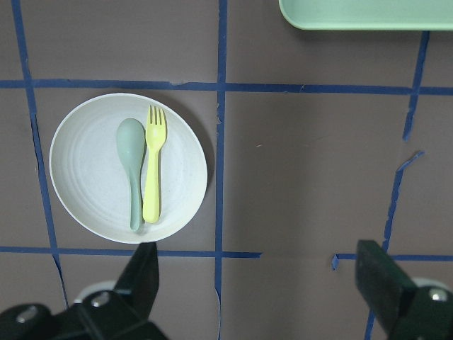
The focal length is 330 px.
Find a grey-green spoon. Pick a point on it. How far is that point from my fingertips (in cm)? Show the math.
Where the fingertips would meet: pixel (256, 249), depth ≈ 15.9 cm
Grey-green spoon: pixel (129, 132), depth ≈ 42.1 cm
Ahead = object depth - fingertip depth = 42.1 - 15.9 = 26.2 cm
Right of the fingertips ≈ -14.2 cm
Down from the fingertips ≈ -8.4 cm
Distance = sqrt(ahead^2 + right^2 + down^2) = sqrt(26.2^2 + (-14.2)^2 + (-8.4)^2) = 31.0 cm
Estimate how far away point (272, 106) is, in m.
0.416
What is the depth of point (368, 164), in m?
0.437
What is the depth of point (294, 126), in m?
0.423
